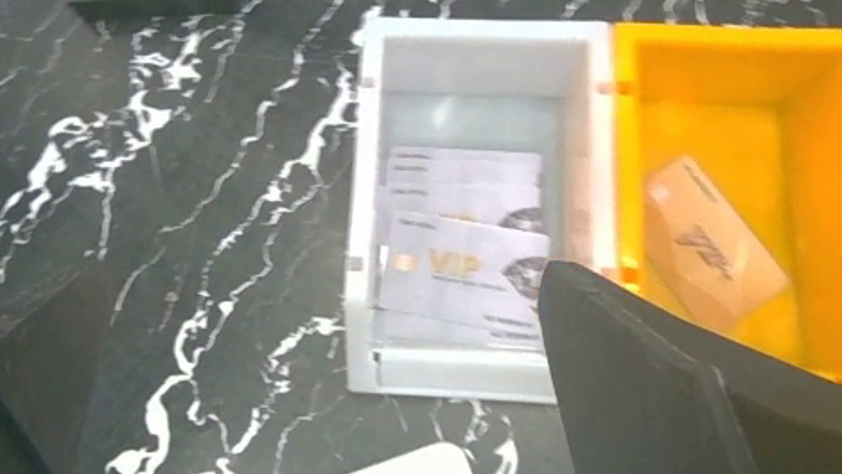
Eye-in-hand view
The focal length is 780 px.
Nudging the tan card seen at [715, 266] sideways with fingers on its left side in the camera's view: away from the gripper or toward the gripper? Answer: away from the gripper
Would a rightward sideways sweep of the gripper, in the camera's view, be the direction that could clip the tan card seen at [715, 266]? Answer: yes
